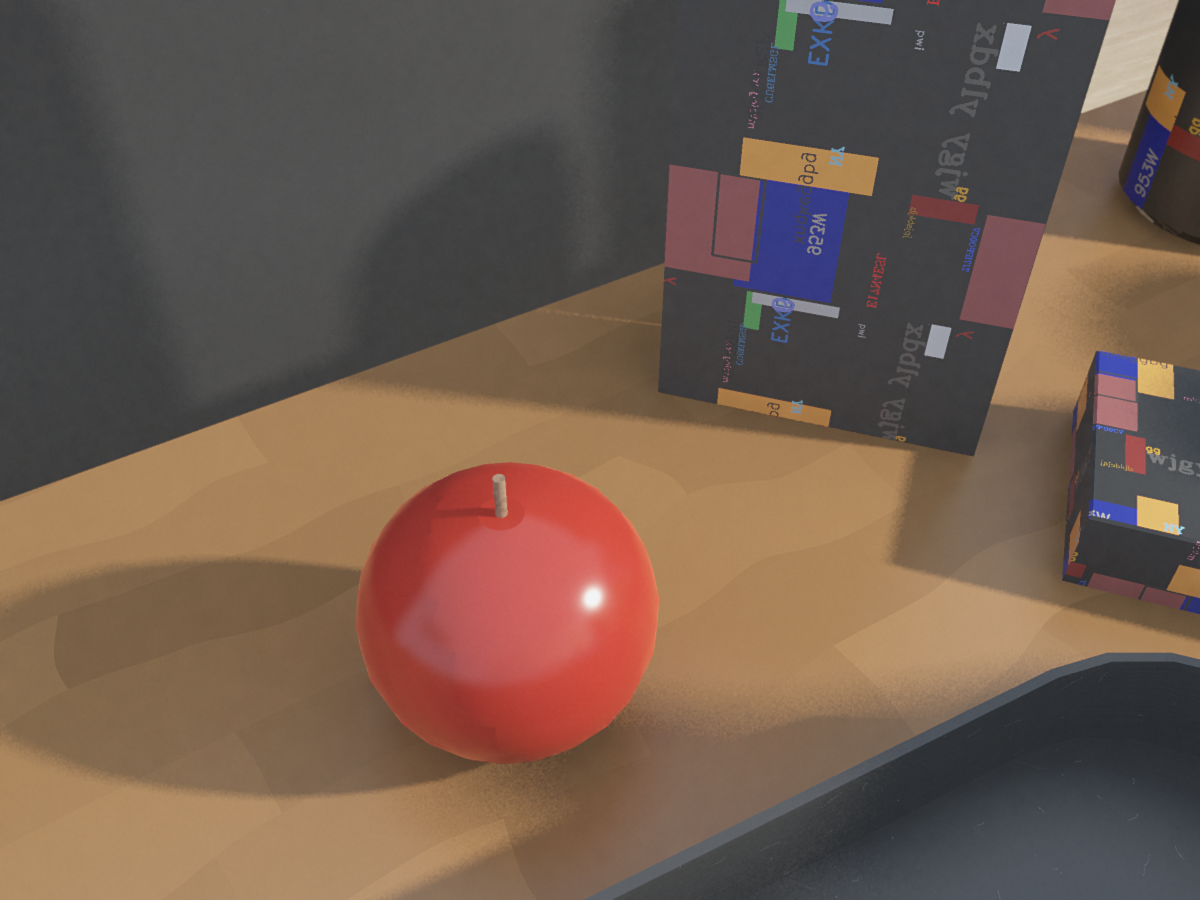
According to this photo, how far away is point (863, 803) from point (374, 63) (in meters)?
0.378

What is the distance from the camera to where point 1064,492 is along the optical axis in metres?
0.331

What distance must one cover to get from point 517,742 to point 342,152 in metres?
0.344

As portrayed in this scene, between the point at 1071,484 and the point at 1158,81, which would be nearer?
the point at 1071,484

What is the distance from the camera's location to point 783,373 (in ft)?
1.121

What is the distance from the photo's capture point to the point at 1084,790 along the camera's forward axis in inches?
10.09

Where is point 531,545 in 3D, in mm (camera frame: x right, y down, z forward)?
(-14, 19, 232)

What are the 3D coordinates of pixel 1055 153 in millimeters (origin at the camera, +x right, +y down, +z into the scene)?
(109, -71, 274)

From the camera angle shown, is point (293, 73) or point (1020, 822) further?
point (293, 73)

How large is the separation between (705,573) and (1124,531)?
0.106 meters

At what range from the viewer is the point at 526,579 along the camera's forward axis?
0.227m

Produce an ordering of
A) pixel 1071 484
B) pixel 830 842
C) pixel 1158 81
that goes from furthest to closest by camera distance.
pixel 1158 81 → pixel 1071 484 → pixel 830 842

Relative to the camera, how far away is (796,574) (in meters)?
0.307

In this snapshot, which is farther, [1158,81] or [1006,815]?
[1158,81]

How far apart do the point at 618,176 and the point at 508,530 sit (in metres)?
0.401

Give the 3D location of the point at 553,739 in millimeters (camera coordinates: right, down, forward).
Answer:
(-10, 60, 237)

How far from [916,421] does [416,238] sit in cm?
29.7

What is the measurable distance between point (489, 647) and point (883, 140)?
160mm

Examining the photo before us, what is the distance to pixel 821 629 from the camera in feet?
0.962

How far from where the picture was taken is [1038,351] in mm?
379

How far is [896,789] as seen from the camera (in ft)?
0.786

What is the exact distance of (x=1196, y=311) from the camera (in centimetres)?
39.6

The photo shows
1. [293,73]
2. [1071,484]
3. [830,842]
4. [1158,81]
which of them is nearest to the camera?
[830,842]
